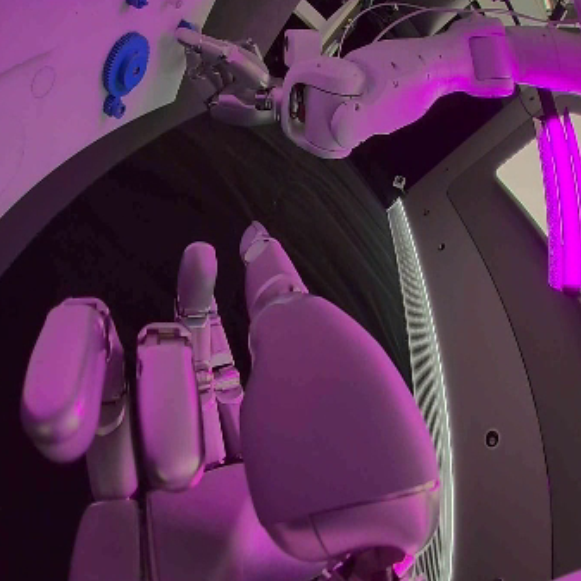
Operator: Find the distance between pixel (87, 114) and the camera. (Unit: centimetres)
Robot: 15.8 centimetres
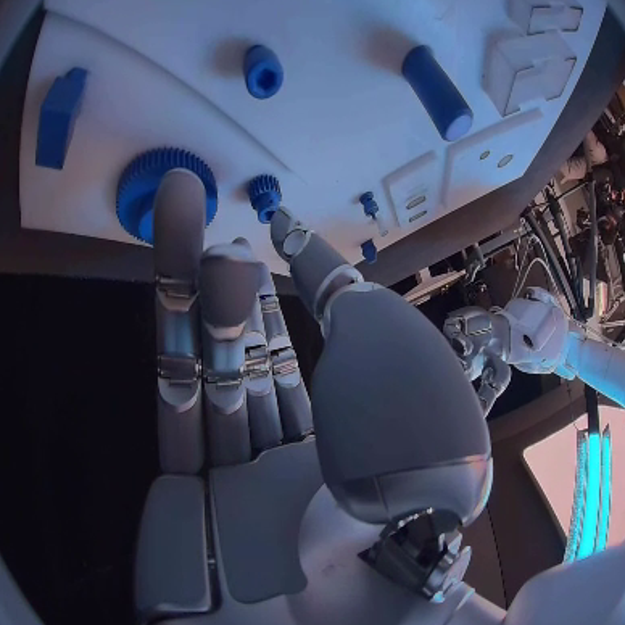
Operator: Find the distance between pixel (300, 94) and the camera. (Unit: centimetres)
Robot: 6.8 centimetres
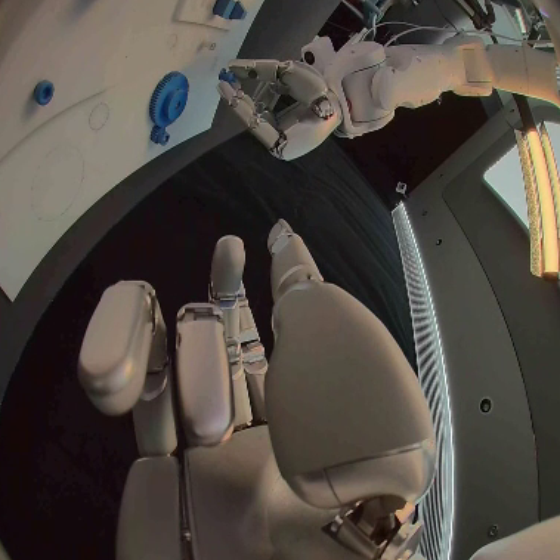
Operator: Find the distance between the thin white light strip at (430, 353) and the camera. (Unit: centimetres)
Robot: 130.1 centimetres
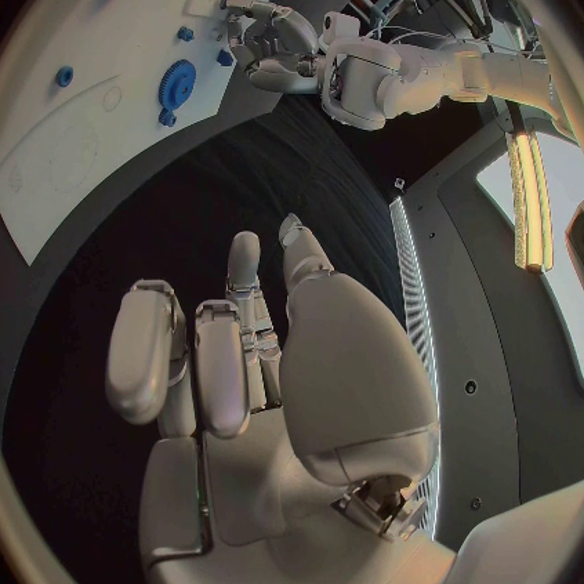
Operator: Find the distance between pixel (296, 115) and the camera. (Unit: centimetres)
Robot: 162.1 centimetres
